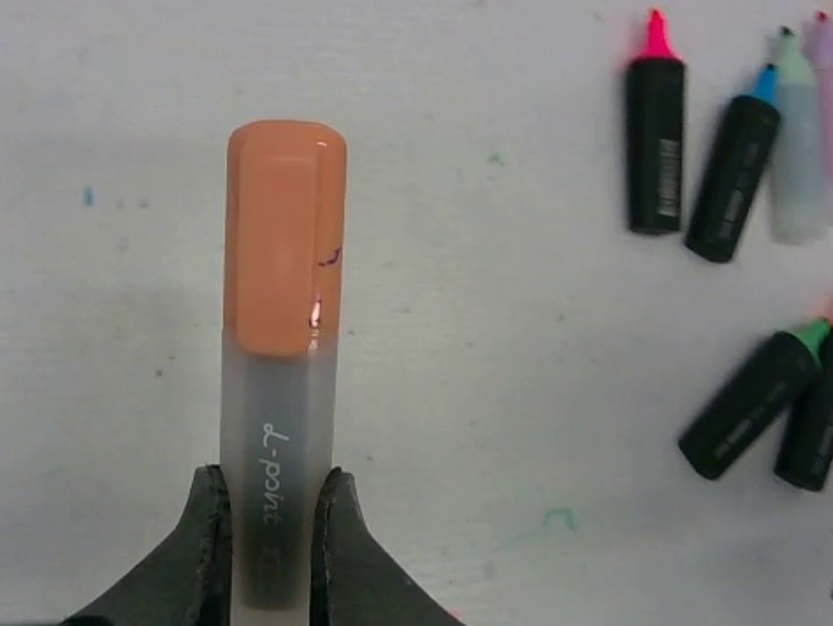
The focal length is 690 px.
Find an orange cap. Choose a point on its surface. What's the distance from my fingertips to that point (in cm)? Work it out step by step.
Where the fingertips would meet: at (296, 481), depth: about 14.8 cm
Orange cap: at (285, 167), depth: about 11.2 cm
Ahead = object depth - fingertip depth = 11.2 - 14.8 = -3.6 cm
Right of the fingertips: about 0.0 cm
Down from the fingertips: about -5.7 cm
Straight-line distance = sqrt(ahead^2 + right^2 + down^2) = sqrt((-3.6)^2 + 0.0^2 + (-5.7)^2) = 6.7 cm
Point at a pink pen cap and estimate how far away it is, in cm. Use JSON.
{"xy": [828, 55], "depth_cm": 32.4}
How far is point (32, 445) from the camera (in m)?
0.22
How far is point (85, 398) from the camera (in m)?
0.23
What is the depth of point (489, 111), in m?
0.28
